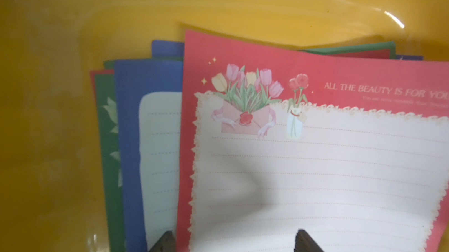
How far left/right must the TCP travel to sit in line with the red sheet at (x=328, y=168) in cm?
Around 5.5 cm to the right.

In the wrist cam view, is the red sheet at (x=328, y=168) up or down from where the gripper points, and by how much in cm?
A correction of 2.0 cm up.

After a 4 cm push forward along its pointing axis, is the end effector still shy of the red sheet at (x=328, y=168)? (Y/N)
N.

